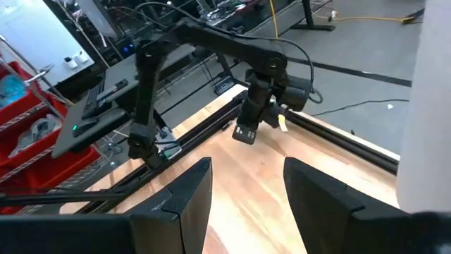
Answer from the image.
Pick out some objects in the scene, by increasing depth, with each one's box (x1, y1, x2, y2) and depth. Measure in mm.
gray desk: [51, 97, 130, 158], 1027 mm
black computer mouse: [73, 117, 99, 138], 1030 mm
black keyboard: [82, 82, 104, 119], 1151 mm
red plastic bin: [0, 61, 45, 126], 1780 mm
red plastic bin: [0, 97, 67, 177], 1962 mm
red plastic bin: [0, 147, 100, 214], 2085 mm
whiteboard: [0, 0, 94, 85], 2306 mm

